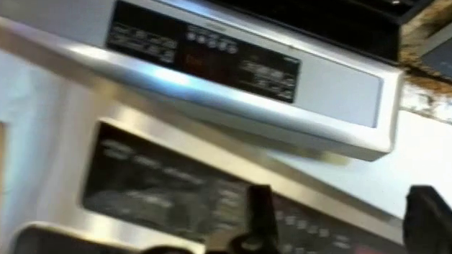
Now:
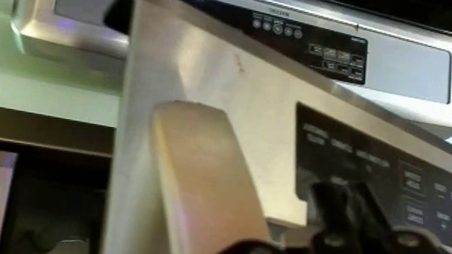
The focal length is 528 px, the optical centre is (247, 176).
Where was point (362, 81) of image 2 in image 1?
[291, 100]
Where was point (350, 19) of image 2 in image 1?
[286, 39]
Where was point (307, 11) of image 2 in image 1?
[244, 28]
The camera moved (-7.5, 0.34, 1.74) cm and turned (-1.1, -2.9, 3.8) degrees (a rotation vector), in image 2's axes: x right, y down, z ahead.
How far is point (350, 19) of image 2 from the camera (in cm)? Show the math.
Match in image 1: (286, 39)
Lens distortion: small
Corrected for the turn = (286, 39) rotated by (1.1, 2.9, -3.8) degrees = (304, 24)
Shift in x = 304 - 350 = -46 px
Pixels from centre = 304 - 247 = 57 px
Depth = (focal length * move right - pixels from centre * move ahead) / shift = (528 * (-7.5) - 57 * 1.74) / (-46) = (-3960 - 99.18) / (-46) = -4059.18 / (-46) = 88.2 cm
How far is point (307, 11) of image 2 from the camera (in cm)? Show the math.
Match in image 1: (244, 28)
Lens distortion: small
Corrected for the turn = (244, 28) rotated by (1.1, 2.9, -3.8) degrees = (261, 17)
Shift in x = 261 - 307 = -46 px
Pixels from centre = 261 - 247 = 14 px
Depth = (focal length * move right - pixels from centre * move ahead) / shift = (528 * (-7.5) - 14 * 1.74) / (-46) = (-3960 - 24.36) / (-46) = -3984.36 / (-46) = 86.6 cm
